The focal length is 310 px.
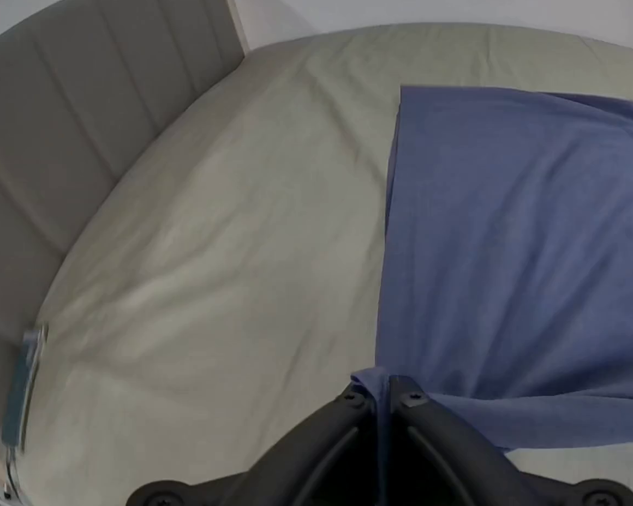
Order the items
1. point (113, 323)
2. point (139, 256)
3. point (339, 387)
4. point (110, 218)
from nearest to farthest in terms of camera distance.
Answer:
point (339, 387), point (113, 323), point (139, 256), point (110, 218)

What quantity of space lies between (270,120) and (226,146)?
0.074 m

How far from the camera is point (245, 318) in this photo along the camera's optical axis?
0.231 meters

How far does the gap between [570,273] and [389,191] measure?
0.169 m

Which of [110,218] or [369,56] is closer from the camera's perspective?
[110,218]

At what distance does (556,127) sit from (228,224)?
37.8 centimetres

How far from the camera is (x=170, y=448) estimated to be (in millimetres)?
179

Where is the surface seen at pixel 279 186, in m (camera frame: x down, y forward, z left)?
(-0.069, 0.320, 0.040)

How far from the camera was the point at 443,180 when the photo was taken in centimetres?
26.1

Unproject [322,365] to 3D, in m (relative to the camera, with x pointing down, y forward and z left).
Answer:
(0.072, 0.192, -0.002)

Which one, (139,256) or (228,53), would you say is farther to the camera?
(228,53)

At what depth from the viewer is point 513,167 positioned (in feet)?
0.801

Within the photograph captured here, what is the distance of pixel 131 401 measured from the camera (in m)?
0.210

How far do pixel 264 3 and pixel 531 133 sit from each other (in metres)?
0.884

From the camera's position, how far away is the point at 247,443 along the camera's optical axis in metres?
0.172

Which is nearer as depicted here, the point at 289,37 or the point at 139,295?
the point at 139,295

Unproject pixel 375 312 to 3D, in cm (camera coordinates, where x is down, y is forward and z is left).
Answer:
(4.0, 20.5, -3.9)

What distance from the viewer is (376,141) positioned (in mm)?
328

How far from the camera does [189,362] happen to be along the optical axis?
220 mm

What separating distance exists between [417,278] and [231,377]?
0.149 metres

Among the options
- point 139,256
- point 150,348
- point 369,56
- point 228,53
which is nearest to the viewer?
point 150,348

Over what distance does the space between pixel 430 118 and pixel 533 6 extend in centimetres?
73.3

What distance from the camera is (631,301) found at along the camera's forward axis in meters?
0.135
